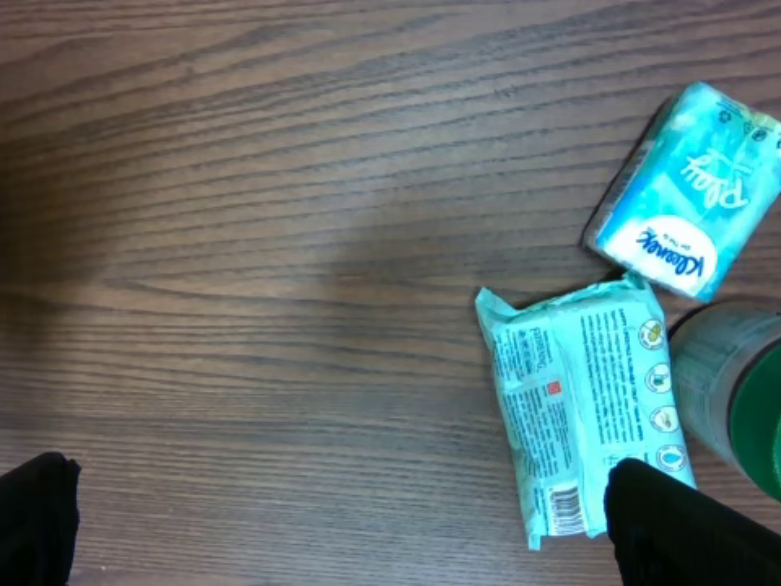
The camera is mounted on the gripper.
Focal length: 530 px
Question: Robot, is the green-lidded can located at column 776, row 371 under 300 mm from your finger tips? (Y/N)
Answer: Y.

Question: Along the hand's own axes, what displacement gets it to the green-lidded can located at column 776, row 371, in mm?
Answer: right 137, then down 23, then forward 72

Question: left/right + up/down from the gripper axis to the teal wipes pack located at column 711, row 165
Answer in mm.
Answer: right 139, then up 31

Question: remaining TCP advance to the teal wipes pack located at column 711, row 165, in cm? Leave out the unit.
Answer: 13.6

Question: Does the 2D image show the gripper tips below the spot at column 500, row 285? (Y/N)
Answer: Y.

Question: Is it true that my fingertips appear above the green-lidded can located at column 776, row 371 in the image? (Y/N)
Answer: N.

